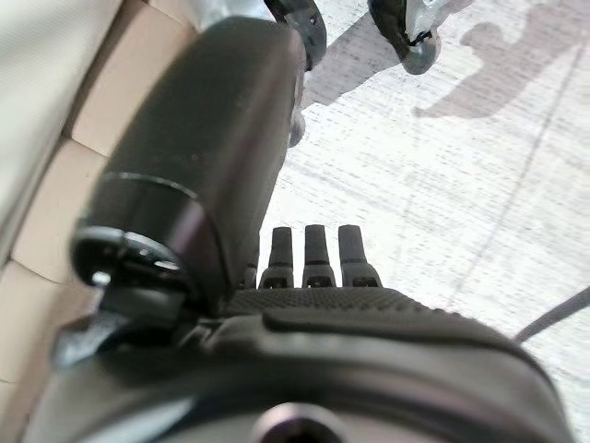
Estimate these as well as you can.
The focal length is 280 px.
**Camera-wise, the spot at pixel column 481, row 104 or the spot at pixel column 163, row 46, which is closer?**
That would be the spot at pixel column 163, row 46.

**Is the gap between the camera and the spot at pixel column 105, row 35 smaller than 17 cm? Answer yes or no.**
No.

**The spot at pixel column 471, row 310: less than 34 cm from camera? Answer yes or no.**
No.

**If you measured straight from the spot at pixel column 539, row 290 to the spot at pixel column 348, row 78 with a ruler, what would you get?**
About 64.9 cm.

**What distance is the spot at pixel column 539, row 290 from the camera at?**
That's 63.5 cm.

**Estimate the camera's range to the spot at pixel column 348, row 78.**
Around 62.2 cm.

**Need depth of the spot at pixel column 390, row 242 from the camera.**
About 66.0 cm.

